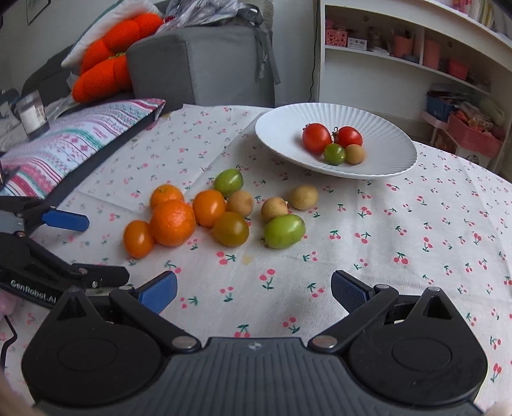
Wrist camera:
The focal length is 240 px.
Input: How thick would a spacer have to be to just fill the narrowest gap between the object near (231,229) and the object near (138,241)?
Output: Approx. 5.3 cm.
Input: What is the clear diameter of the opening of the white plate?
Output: Approx. 19.8 cm.
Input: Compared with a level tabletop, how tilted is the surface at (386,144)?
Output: Approx. 25 deg.
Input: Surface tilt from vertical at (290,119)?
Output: Approx. 59 deg.
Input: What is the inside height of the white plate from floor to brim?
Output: Approx. 3.5 cm.
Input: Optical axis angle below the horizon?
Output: Approx. 42 deg.
